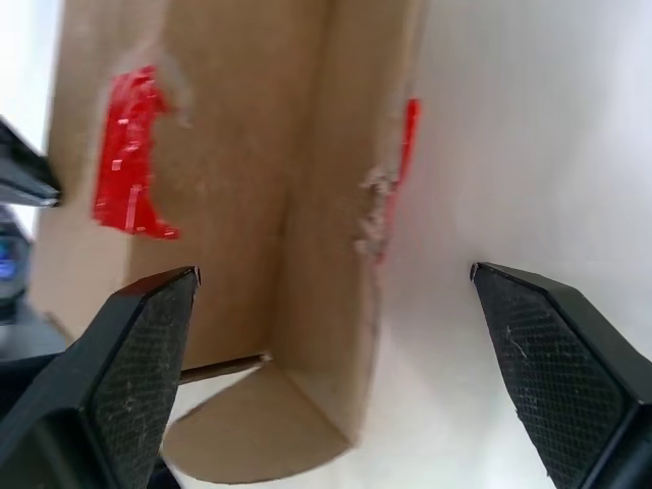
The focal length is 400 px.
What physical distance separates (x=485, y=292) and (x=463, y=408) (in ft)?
0.097

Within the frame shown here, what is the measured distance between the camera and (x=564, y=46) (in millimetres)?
91

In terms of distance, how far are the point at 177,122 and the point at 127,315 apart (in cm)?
5.2

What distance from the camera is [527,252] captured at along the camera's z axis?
0.096 metres

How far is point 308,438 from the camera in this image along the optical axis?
0.107 metres

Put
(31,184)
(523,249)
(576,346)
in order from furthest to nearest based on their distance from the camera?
(31,184)
(523,249)
(576,346)

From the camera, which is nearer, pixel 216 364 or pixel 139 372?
pixel 139 372

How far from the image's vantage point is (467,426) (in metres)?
0.098

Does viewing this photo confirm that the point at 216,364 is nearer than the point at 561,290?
No

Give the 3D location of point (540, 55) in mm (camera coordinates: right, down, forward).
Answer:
(52, -45, 95)

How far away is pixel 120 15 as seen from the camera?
4.22 inches

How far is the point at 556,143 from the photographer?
9.2 centimetres

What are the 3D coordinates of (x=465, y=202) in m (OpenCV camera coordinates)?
(0.038, -0.011, 0.104)

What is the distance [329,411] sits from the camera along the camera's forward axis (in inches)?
4.36

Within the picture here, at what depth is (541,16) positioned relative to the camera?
95 mm

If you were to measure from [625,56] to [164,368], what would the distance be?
114 millimetres

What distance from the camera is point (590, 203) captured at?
88 millimetres

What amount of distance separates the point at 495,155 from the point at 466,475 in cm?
8.0

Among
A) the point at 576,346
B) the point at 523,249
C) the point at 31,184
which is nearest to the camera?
the point at 576,346

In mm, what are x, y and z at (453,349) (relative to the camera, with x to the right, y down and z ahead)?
(34, 27, 103)

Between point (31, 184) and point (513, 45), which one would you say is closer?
point (513, 45)

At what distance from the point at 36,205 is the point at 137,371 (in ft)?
0.354

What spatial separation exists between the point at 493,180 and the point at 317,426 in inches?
3.15
